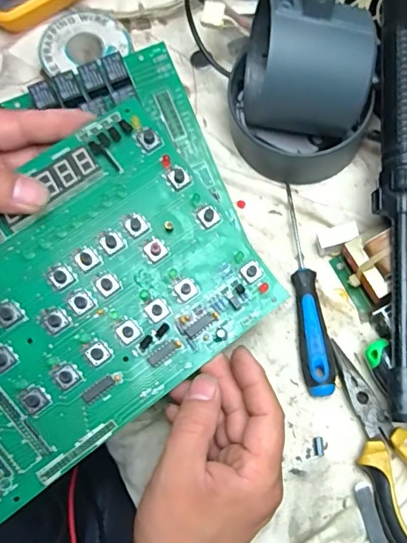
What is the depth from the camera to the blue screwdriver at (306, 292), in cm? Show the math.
Edge pixels: (287, 184), (333, 393)
Actual size across the line of sight ≈ 15.6 cm
Size in the image = √((333 - 287)² + (393 - 184)²) = 214 px
Focal length ≈ 490 px
Distance = focal length · actual size / size in the image = 490 · 15.6 / 214 = 35.7 cm
